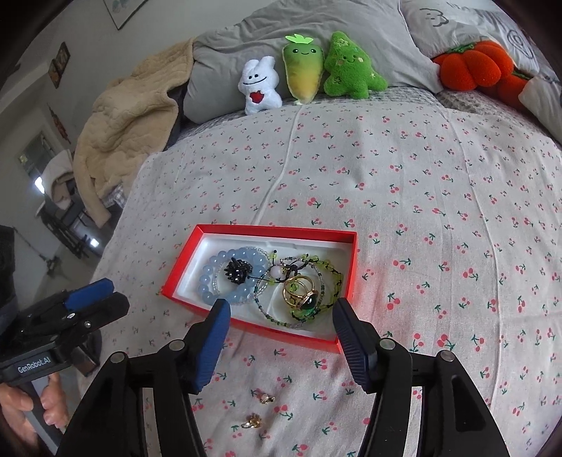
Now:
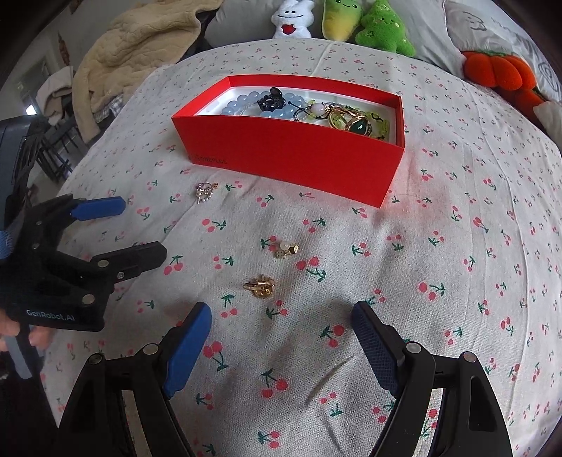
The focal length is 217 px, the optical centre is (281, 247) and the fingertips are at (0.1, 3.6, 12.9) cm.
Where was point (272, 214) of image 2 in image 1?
[255, 373]
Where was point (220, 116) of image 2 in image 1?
[196, 305]
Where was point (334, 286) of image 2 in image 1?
[299, 422]
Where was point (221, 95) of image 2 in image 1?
[197, 248]
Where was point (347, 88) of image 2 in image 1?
[305, 232]
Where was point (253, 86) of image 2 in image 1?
[221, 235]
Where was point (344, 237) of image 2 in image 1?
[306, 389]
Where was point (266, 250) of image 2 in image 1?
[255, 397]
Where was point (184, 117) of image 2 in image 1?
[170, 298]
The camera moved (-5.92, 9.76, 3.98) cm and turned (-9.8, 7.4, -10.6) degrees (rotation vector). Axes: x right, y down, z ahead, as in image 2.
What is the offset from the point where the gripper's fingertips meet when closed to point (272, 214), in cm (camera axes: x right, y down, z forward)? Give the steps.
In image 1: (255, 373)
Lens distortion: too large to triangulate
Estimated depth ~ 14.8 cm
Right of the camera = (x - centre x) * depth / focal length = (272 - 281) * 14.8 / 217 = -0.6 cm
Down from the camera = (y - centre y) * depth / focal length = (214 - 247) * 14.8 / 217 = -2.3 cm
From the fingertips = (right, down, depth) - fingertips = (-0.6, -2.3, 14.8) - (0.1, 3.6, 12.9) = (-0.7, -5.9, 1.9) cm
Between the fingers? no
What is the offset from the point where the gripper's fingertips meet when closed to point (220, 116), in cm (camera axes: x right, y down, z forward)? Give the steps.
In image 1: (196, 305)
Lens distortion: too large to triangulate
Estimated depth ~ 12.6 cm
Right of the camera ~ -4.2 cm
Down from the camera ~ -9.0 cm
From the fingertips = (right, down, depth) - fingertips = (-4.2, -9.0, 12.6) - (0.1, 3.6, 12.9) = (-4.3, -12.6, -0.3) cm
Between the fingers? no
